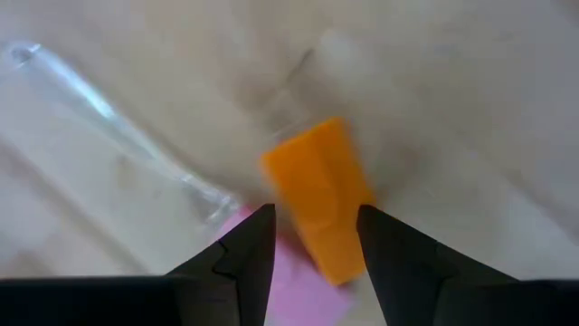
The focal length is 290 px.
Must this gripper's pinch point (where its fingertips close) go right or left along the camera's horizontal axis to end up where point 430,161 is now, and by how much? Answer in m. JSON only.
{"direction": "right", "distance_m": 0.038}

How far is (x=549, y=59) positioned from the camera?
0.292ft

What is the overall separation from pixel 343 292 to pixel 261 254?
5.3 centimetres

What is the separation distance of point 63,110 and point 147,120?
0.041 meters

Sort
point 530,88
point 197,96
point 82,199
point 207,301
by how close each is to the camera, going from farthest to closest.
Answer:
1. point 82,199
2. point 197,96
3. point 530,88
4. point 207,301

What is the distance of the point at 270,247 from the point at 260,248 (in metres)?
0.015

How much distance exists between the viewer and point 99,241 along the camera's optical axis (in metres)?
0.136

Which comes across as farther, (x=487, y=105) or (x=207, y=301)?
(x=487, y=105)

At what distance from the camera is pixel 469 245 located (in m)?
0.105

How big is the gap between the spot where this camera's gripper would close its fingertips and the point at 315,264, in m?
0.021

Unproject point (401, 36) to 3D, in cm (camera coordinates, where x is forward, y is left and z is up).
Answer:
(9.5, -3.6, 4.2)

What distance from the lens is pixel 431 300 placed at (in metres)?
0.062

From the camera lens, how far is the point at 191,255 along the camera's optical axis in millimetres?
128

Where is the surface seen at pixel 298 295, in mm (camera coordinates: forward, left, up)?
(116, -2, -52)

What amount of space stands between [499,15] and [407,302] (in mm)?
89

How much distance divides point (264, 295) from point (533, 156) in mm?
97

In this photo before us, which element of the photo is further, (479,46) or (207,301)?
(479,46)

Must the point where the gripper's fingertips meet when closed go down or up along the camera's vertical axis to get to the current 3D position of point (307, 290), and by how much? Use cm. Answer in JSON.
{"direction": "down", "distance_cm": 3.0}

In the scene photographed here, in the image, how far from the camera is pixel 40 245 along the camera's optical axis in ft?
0.470

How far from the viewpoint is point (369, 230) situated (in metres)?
0.095

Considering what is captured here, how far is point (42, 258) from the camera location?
0.475 ft

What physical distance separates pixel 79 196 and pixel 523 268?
183mm

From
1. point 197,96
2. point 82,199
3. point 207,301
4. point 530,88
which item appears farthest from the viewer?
point 82,199

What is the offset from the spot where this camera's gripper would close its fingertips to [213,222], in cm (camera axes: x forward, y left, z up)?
(1.3, 4.3, -0.5)

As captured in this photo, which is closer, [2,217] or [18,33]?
[18,33]

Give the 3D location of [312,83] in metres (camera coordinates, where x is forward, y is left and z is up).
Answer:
(0.104, -0.007, 0.029)

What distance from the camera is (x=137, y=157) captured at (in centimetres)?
12.3
